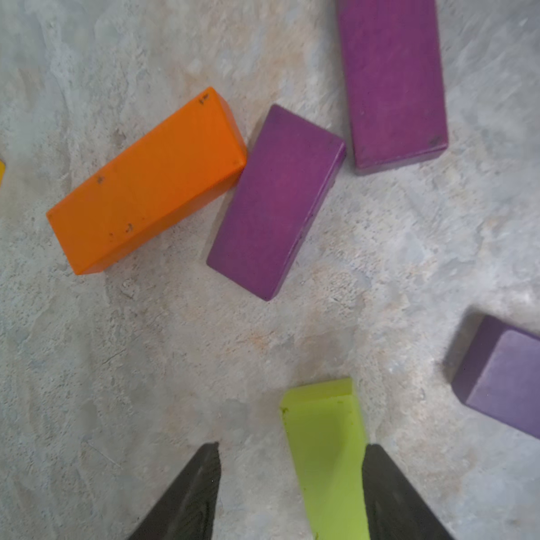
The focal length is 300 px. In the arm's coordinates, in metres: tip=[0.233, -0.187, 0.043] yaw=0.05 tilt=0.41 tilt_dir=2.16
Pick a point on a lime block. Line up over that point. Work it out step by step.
Lime block: at (321, 420)
Spot straight below the gripper: (303, 422)
Gap right in the picture ≈ 0.007 m
Gap up in the picture ≈ 0.001 m
Picture right, in the arm's axes = (cos(yaw), sin(yaw)) = (cos(0.05), sin(0.05)) = (0.999, 0.050)
Picture up, in the arm's axes = (-sin(yaw), cos(yaw)) = (-0.050, 0.999)
Move = gap right × picture right + gap up × picture up = 0.007 × (0.999, 0.050) + 0.001 × (-0.050, 0.999) = (0.007, 0.001) m
Target = tip + move = (0.233, -0.187) + (0.007, 0.001) = (0.240, -0.186) m
Distance to move = √(0.007² + 0.001²) = 0.007 m
Already lined up (within 0.02 m)? 0.007 < 0.02, so yes
